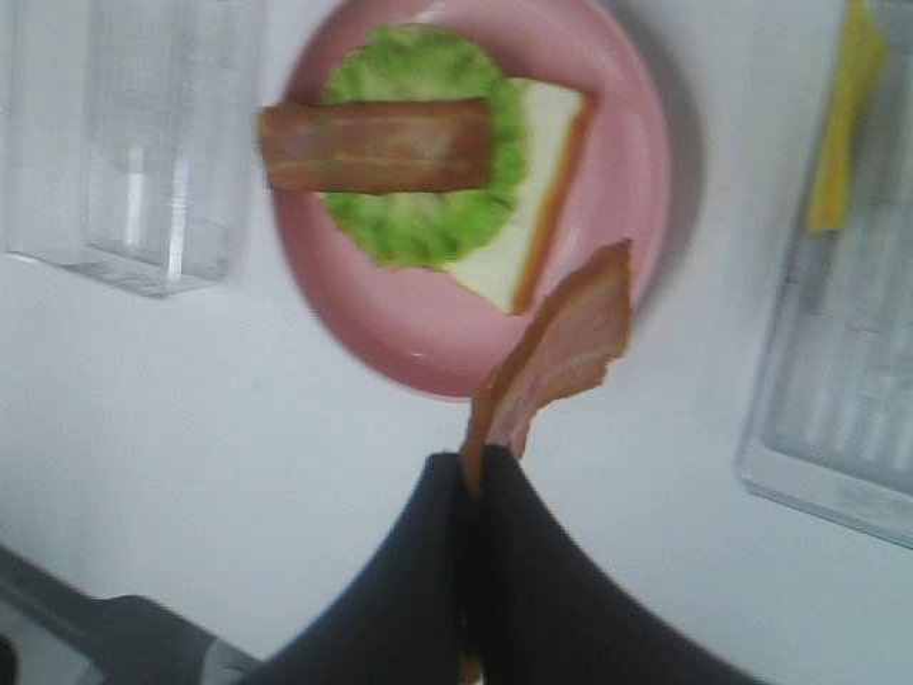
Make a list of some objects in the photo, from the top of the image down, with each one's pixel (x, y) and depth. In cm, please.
1. yellow plastic object: [863, 50]; 24.6 cm
2. green lettuce leaf: [410, 62]; 33.7 cm
3. clear plastic tray: [127, 136]; 45.3 cm
4. white bread slice: [505, 270]; 33.5 cm
5. pink plate: [420, 330]; 37.5 cm
6. clear plastic tray: [830, 434]; 30.8 cm

